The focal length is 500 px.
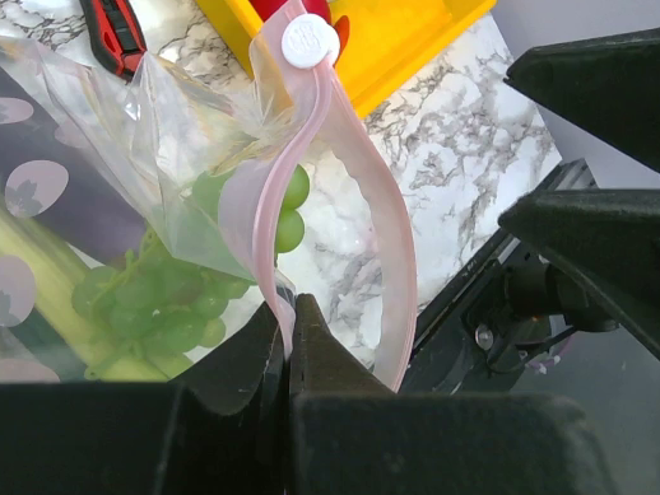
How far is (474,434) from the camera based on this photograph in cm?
3.2

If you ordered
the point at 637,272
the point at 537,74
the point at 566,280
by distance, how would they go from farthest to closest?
1. the point at 566,280
2. the point at 537,74
3. the point at 637,272

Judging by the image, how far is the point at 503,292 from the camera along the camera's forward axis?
0.612 metres

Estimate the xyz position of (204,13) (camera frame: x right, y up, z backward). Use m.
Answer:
(-0.112, 0.208, -0.435)

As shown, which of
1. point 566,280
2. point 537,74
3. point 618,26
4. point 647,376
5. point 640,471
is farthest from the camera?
point 647,376

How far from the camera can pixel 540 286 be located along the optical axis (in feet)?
1.888

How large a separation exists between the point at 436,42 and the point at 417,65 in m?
0.055

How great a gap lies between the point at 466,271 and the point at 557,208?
0.481 metres

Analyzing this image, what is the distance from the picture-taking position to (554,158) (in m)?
0.769

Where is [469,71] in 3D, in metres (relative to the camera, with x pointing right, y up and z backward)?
(0.187, 0.236, -0.672)

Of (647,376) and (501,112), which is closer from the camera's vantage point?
(501,112)

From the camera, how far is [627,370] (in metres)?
0.776

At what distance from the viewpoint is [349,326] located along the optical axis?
477 millimetres

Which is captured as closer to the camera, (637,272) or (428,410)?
(428,410)

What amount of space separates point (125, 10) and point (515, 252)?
0.519 meters

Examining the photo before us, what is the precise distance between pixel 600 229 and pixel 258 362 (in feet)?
0.303

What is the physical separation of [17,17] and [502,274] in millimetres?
553

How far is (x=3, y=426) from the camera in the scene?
3.1cm

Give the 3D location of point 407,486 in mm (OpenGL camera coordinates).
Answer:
(5, -14, -30)

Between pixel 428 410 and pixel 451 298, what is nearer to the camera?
pixel 428 410

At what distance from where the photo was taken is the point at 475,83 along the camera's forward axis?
2.223 ft

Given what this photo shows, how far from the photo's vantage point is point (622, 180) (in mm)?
785

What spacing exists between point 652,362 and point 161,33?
0.871m
